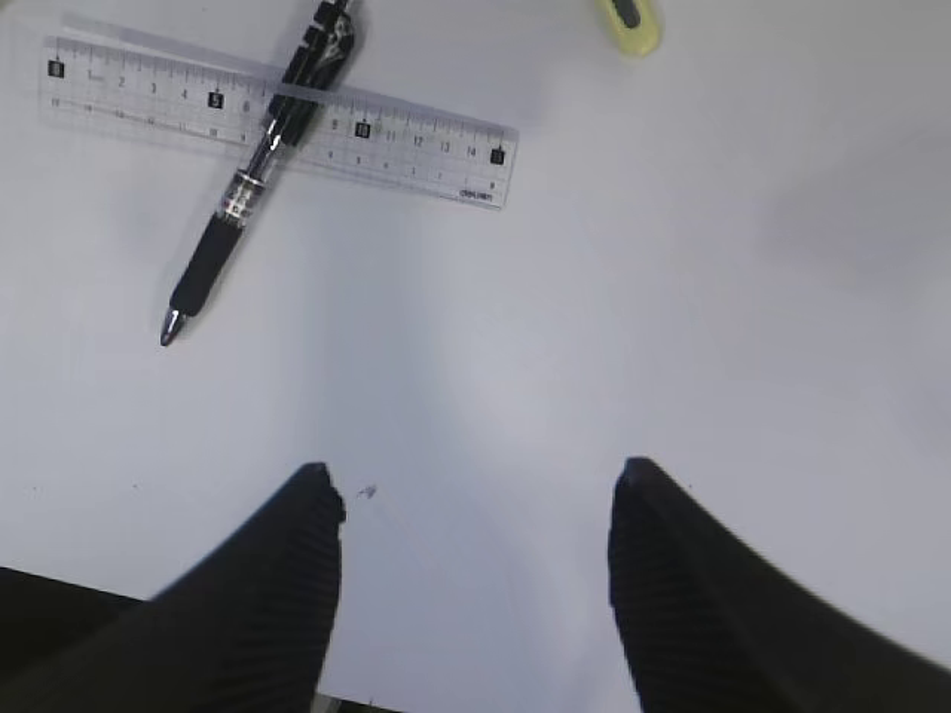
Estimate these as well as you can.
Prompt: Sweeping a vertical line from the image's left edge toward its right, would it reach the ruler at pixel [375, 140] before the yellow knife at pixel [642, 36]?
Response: yes

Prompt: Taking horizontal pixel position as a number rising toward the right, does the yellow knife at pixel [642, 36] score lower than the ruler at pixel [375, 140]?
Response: no

